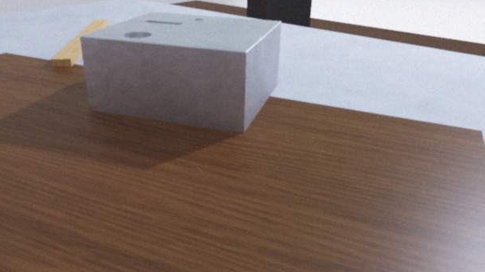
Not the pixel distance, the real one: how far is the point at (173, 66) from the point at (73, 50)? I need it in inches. around 7.1in
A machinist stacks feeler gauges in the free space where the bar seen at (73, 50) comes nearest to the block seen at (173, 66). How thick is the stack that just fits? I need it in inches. around 2.8in
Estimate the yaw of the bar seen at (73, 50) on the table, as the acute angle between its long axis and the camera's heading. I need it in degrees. around 7°
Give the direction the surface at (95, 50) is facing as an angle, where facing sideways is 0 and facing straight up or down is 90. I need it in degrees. around 0°
